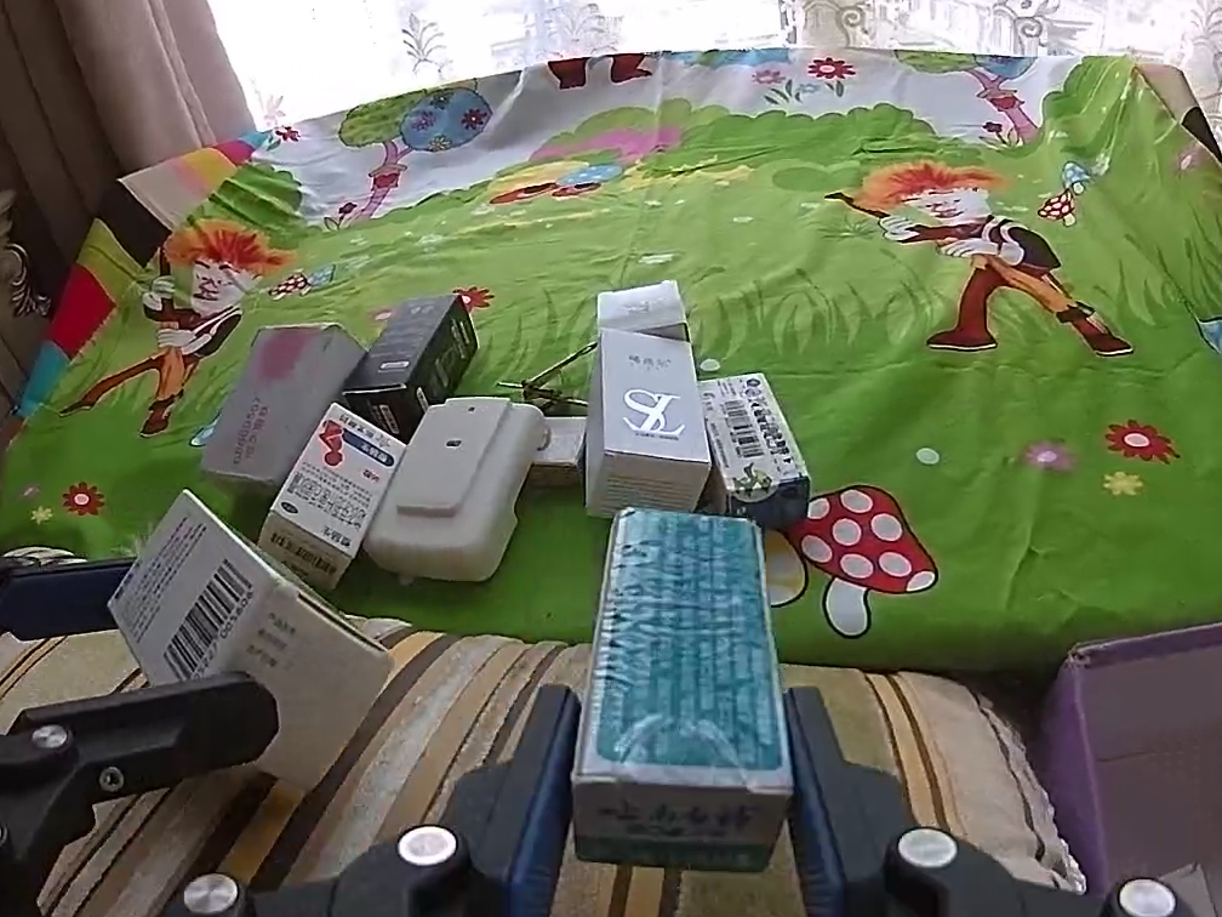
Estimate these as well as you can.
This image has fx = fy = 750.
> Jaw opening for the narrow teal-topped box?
3.0 cm
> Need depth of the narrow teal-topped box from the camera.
Estimated at 11.2 cm.
